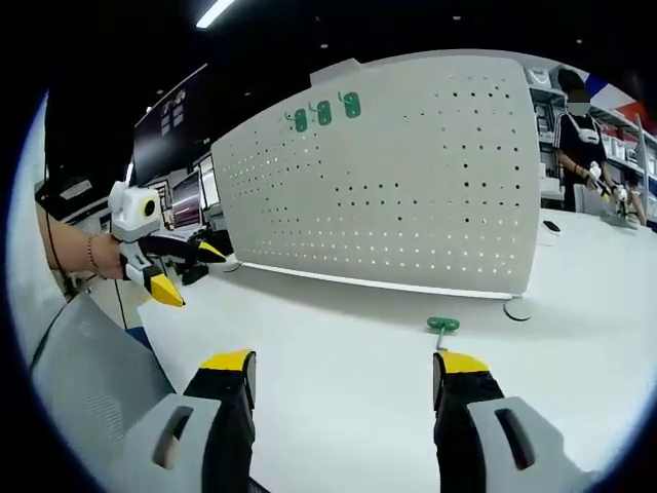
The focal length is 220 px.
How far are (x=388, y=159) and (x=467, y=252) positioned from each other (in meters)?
0.18

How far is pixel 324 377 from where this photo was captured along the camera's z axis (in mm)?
222

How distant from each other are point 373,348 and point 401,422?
11.1 centimetres

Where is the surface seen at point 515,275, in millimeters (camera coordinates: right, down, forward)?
(272, 36, 257)

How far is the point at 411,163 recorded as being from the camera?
0.924ft

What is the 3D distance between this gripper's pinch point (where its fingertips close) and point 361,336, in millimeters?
166

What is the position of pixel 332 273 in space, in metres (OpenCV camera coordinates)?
(-0.018, 0.043, 0.439)

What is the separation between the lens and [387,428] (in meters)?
0.15

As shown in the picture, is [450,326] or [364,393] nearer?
[364,393]

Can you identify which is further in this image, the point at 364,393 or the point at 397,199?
the point at 397,199

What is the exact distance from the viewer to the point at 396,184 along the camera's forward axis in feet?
1.01

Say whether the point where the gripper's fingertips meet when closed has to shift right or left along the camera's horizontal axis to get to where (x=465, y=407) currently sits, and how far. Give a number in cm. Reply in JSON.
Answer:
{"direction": "right", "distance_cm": 3.1}

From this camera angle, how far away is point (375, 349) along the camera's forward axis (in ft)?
0.83

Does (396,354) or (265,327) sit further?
(265,327)

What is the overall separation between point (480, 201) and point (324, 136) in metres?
0.27

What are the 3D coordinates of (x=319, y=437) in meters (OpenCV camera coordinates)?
(-0.020, 0.173, 0.149)

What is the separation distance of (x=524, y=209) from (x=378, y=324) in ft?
0.89

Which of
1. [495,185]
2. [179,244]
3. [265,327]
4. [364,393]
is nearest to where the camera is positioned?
[364,393]

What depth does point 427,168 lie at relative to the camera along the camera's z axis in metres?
0.27

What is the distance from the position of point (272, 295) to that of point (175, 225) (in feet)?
2.83

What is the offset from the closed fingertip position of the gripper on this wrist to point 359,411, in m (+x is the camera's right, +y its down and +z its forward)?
(0.007, 0.102, 0.046)

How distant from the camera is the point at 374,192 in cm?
32.7

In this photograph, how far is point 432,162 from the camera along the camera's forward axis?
0.870 feet

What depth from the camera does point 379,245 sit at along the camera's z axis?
1.186 ft

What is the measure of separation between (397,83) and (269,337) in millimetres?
424

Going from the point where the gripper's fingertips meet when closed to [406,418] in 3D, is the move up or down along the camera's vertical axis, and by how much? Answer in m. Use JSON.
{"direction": "down", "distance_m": 0.102}

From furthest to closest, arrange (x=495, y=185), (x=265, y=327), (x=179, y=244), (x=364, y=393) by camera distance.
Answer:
(x=265, y=327)
(x=179, y=244)
(x=495, y=185)
(x=364, y=393)
